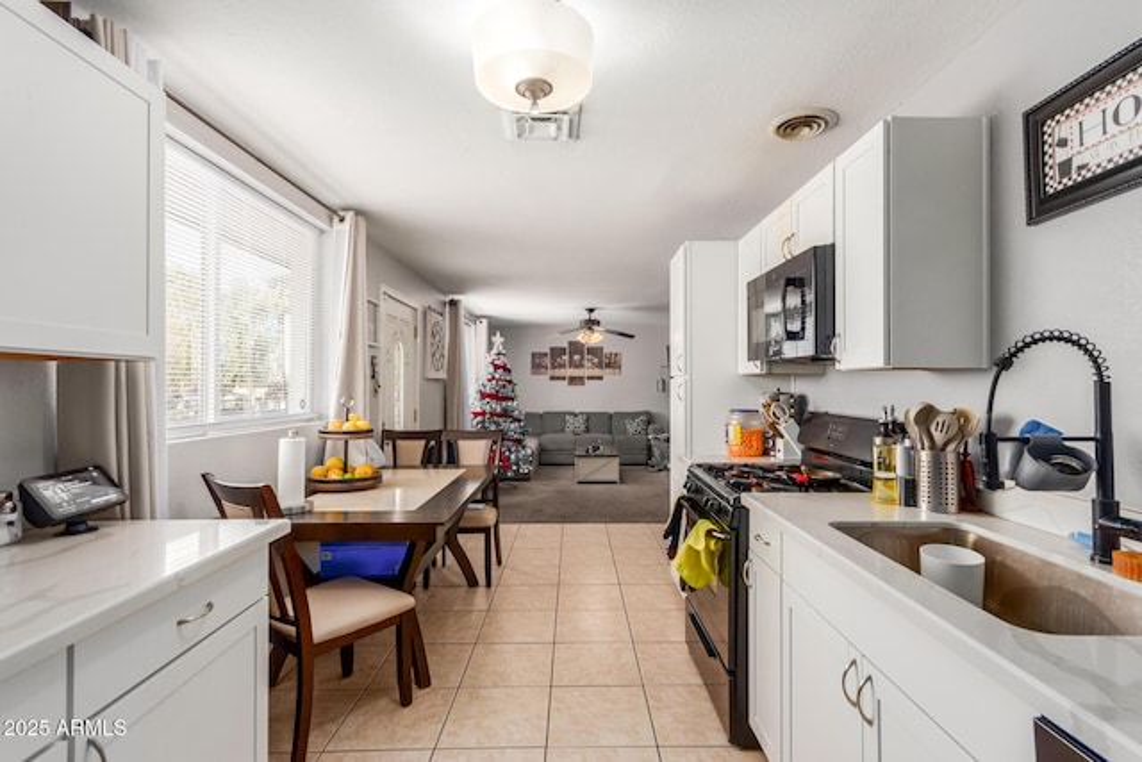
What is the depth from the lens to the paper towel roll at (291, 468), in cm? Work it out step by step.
Edge pixels: (293, 434), (290, 510)
Real size across the view: about 28.7 cm
Size in the image = sqrt((293 - 290)^2 + (510 - 434)^2) = 76 px
Focal length: about 510 px
Distance = focal length * real size / size in the image = 510 * 28.7 / 76 = 192.6 cm
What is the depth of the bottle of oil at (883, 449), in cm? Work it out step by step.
Edge pixels: (885, 406), (887, 505)
Real size across the view: about 33.7 cm
Size in the image = sqrt((887 - 885)^2 + (505 - 406)^2) = 99 px
Distance = focal length * real size / size in the image = 510 * 33.7 / 99 = 173.6 cm
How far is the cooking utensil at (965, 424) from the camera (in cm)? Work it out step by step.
Edge pixels: (961, 407), (961, 445)
Real size across the view: about 11.5 cm
Size in the image = 445 - 407 = 38 px
Distance = focal length * real size / size in the image = 510 * 11.5 / 38 = 154.3 cm
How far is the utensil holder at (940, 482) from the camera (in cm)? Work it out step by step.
Edge pixels: (937, 450), (937, 513)
Real size across the view: about 18.7 cm
Size in the image = 513 - 450 = 63 px
Distance = focal length * real size / size in the image = 510 * 18.7 / 63 = 151.4 cm
